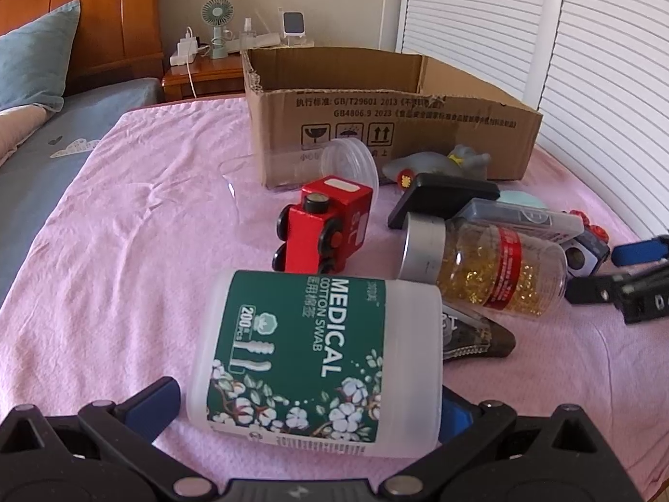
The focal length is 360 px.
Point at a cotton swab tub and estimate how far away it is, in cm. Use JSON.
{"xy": [316, 362], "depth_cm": 11.1}
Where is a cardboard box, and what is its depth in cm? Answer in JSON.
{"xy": [379, 116], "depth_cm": 22.4}
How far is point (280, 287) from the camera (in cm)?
12.3
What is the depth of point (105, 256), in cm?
21.1
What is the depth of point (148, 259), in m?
0.207
